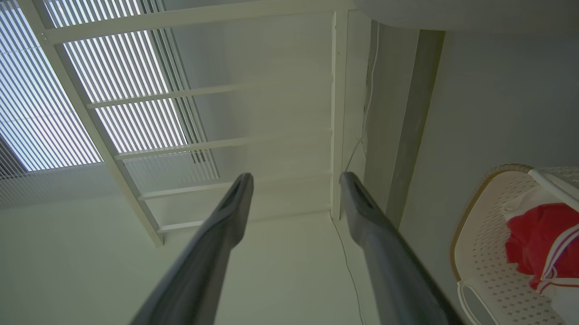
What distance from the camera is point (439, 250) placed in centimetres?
66.7

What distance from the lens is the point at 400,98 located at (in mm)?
661

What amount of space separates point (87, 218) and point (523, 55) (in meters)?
1.684

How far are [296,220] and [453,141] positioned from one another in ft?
2.279

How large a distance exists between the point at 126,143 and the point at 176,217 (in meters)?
0.397

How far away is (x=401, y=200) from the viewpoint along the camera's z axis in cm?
82.7

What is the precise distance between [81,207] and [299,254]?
45.28 inches

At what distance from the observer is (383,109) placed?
775 mm

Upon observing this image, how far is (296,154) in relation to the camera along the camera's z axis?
1.098m

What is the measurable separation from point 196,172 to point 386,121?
2.772 feet

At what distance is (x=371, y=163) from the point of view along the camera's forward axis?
0.954m

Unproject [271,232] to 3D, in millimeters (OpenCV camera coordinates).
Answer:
(-85, 330, 1020)

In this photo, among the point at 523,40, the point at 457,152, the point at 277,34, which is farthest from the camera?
the point at 277,34

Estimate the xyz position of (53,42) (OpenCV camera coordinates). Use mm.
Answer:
(-683, -347, 586)

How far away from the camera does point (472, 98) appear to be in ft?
1.591

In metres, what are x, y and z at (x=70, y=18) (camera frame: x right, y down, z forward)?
(-0.692, -0.456, 0.643)

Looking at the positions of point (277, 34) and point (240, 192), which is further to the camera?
point (277, 34)

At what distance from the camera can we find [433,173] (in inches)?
25.81

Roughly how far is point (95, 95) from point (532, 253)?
1.188m

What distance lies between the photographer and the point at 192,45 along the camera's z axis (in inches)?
32.16

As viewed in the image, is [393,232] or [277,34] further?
[277,34]

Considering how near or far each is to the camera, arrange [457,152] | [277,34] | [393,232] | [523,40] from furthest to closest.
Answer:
[277,34] > [457,152] > [523,40] > [393,232]

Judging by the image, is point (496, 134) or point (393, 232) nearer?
point (393, 232)
